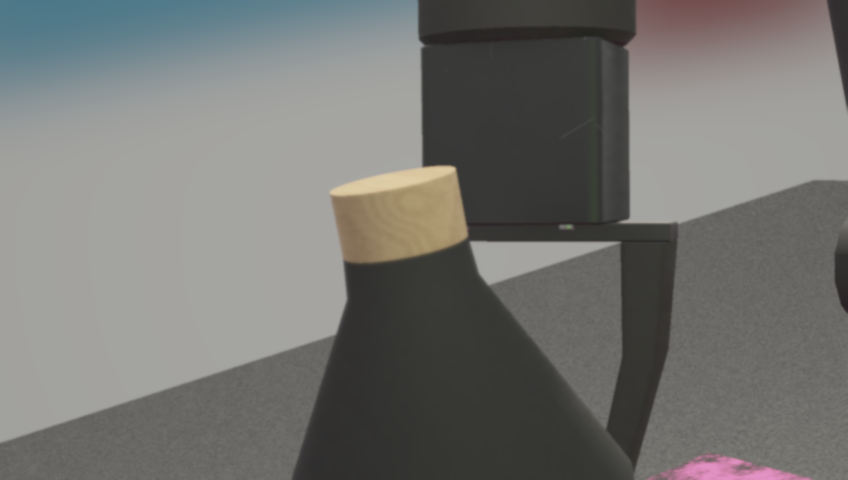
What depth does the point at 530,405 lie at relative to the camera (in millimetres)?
315

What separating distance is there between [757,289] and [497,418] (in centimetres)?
446.8

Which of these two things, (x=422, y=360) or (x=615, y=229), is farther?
(x=615, y=229)

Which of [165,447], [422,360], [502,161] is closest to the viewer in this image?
[422,360]

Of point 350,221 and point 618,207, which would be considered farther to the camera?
point 618,207

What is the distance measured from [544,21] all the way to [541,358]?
12.9cm

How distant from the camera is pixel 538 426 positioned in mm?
313

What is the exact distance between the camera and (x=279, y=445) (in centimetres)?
393.7

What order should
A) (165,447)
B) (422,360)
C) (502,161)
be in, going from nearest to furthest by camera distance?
(422,360) → (502,161) → (165,447)

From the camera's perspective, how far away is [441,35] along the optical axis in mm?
433

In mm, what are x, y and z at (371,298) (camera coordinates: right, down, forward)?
(-12, 13, 319)

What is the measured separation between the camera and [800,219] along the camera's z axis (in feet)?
18.361

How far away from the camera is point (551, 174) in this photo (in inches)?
16.82

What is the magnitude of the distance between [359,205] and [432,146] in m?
0.128

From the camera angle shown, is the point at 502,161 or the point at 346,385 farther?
the point at 502,161

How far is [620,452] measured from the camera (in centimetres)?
33.5

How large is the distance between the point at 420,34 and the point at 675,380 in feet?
11.460

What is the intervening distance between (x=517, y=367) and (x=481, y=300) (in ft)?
0.058

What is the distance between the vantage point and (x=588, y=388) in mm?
3917

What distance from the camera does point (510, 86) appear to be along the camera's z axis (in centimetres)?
43.0

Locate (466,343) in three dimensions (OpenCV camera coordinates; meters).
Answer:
(0.010, 0.023, 0.314)

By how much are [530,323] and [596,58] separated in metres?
4.366

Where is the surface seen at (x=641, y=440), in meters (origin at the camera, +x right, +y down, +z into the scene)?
(0.070, 0.065, 0.452)
